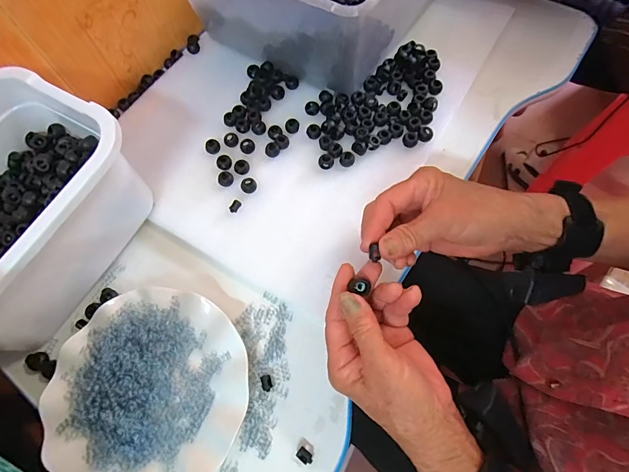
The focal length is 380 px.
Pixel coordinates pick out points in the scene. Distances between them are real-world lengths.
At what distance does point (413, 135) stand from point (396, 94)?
6.8 cm

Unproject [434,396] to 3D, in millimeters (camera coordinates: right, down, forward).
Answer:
(86, 115, 270)

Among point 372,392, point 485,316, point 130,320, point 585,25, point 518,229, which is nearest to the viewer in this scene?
point 372,392

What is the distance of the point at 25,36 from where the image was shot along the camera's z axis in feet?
1.30

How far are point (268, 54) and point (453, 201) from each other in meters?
0.35

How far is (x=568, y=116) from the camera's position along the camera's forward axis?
1.18 m

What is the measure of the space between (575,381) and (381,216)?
0.22 meters

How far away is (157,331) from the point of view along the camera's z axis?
365 millimetres

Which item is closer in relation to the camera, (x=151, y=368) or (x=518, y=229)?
(x=518, y=229)

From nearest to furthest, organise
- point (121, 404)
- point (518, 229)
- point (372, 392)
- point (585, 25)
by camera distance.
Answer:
point (372, 392) → point (518, 229) → point (121, 404) → point (585, 25)

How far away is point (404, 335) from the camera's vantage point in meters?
0.31

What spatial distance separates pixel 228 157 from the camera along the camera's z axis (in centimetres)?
44.5

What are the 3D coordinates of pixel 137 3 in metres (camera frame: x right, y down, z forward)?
(-0.225, -0.295, 0.476)

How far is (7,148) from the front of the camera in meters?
0.41

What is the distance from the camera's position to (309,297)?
0.38 metres

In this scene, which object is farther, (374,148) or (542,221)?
(374,148)

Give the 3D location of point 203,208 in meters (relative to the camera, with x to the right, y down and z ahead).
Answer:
(-0.127, -0.031, 0.429)

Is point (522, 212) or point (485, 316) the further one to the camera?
point (485, 316)

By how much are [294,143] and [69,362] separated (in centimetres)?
32.8

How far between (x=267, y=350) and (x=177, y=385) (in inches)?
3.50

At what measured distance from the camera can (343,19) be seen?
0.35m

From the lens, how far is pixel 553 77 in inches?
19.58

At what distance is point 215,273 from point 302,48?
0.28 m
